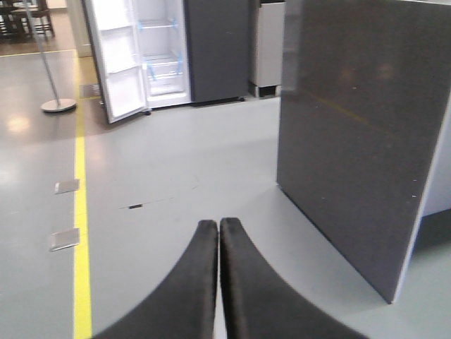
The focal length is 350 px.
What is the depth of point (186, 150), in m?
2.15
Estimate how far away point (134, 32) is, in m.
2.37
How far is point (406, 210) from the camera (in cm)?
100.9
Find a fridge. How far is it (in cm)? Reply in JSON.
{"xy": [122, 31], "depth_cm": 231.3}
